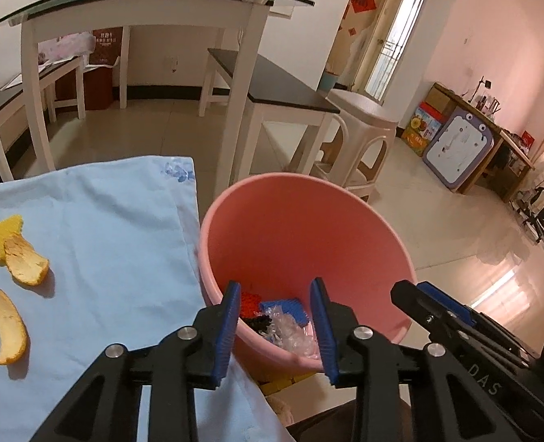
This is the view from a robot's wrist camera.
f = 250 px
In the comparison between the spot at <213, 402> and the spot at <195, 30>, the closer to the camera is the spot at <213, 402>.
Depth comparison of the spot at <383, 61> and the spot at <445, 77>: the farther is the spot at <383, 61>.
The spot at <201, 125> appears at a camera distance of 1.38 meters.
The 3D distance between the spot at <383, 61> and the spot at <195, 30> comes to 2.38 meters.
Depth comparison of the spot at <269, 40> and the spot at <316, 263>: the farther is the spot at <269, 40>.
